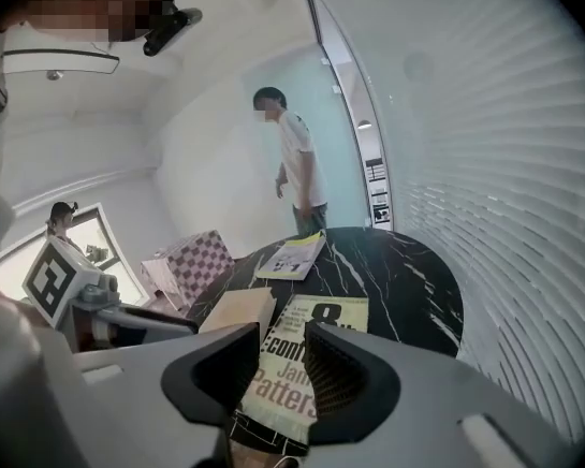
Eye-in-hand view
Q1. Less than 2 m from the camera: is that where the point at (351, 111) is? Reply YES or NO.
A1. YES

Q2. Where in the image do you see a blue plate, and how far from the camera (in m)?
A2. no blue plate visible

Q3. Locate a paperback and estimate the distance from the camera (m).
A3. (291, 331), 0.26 m

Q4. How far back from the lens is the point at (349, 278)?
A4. 0.40 m

